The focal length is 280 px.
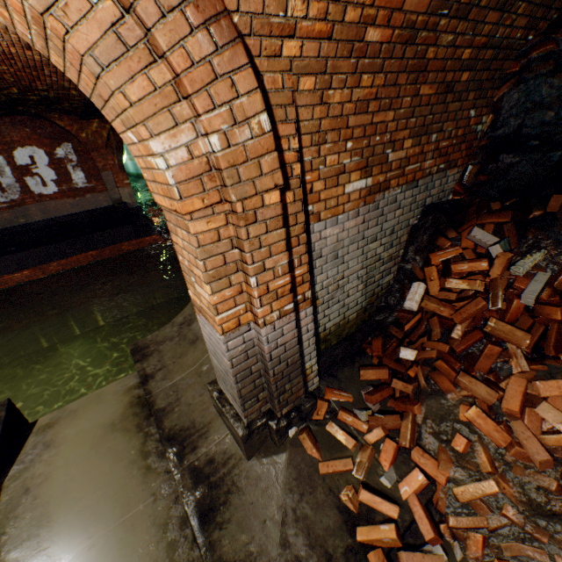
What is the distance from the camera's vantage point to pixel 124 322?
14.0 m

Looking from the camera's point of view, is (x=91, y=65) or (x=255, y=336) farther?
(x=255, y=336)

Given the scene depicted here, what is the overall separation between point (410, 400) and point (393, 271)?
159 cm

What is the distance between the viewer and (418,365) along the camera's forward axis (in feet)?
9.50

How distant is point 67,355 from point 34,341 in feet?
4.60

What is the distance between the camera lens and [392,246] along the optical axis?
3490 mm

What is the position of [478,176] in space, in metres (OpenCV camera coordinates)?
(2.61, -1.39, 3.72)

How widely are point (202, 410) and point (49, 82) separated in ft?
28.1

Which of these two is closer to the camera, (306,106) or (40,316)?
(306,106)

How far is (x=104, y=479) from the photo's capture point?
3.05 meters

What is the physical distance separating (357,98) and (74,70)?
196cm

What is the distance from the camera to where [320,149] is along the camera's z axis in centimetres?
232

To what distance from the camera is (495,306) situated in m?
2.55

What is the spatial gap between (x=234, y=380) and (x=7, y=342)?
47.3ft

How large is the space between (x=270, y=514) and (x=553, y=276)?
3229 mm

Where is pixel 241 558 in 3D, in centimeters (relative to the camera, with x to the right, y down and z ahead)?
(-32, 220, 222)

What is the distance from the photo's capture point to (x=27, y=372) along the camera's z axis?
1184 cm

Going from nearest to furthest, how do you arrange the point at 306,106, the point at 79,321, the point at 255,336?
the point at 306,106 < the point at 255,336 < the point at 79,321

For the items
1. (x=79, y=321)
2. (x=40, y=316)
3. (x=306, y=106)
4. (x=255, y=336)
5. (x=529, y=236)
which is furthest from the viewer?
(x=79, y=321)

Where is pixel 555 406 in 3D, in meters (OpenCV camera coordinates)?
(2.13, 0.97, 2.18)

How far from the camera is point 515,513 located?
6.95 ft

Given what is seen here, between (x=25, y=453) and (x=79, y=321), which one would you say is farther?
(x=79, y=321)

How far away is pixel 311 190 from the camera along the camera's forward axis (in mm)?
2436
